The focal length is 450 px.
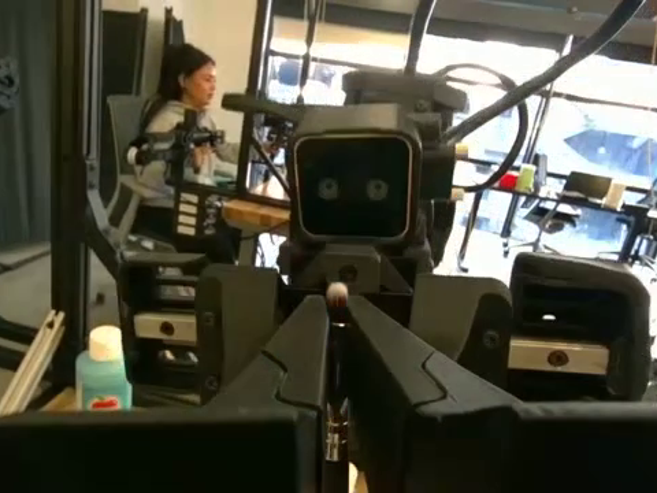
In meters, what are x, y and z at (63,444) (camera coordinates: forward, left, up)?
(0.033, 0.021, -0.015)

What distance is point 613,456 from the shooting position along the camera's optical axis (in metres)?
0.04

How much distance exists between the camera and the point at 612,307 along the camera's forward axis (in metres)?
0.15

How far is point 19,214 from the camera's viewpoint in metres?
2.78

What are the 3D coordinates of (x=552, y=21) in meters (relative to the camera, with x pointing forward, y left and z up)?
(3.495, -1.720, 1.736)

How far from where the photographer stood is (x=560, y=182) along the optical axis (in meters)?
3.95

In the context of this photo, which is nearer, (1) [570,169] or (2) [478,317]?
(2) [478,317]

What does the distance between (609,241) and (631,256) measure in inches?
11.39

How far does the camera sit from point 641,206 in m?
3.92

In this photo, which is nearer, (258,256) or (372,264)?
(372,264)

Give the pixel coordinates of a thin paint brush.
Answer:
(333,341)

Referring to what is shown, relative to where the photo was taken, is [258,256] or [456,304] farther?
[258,256]

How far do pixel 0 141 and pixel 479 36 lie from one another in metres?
3.52

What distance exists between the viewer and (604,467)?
37 mm

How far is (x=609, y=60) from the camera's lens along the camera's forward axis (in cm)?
373.5

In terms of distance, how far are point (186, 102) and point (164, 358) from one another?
6.752ft

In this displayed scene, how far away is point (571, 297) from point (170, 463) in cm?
15.4

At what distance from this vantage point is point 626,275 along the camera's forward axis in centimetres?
14.6
